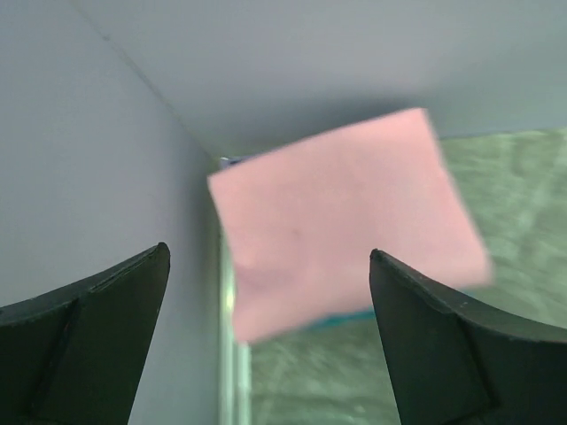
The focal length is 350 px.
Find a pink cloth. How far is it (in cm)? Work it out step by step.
Position in the image: (306, 208)
Opposite edges: (231, 250), (457, 194)
Apparent size = √((457 − 231)² + (250 − 194)²) = 233 px
True size ≈ 23.9 cm
Depth = focal length × true size / apparent size = 350 × 23.9 / 233 = 35.9 cm
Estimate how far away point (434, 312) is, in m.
0.086
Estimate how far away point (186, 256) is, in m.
0.414
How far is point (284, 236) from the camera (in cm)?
36.4
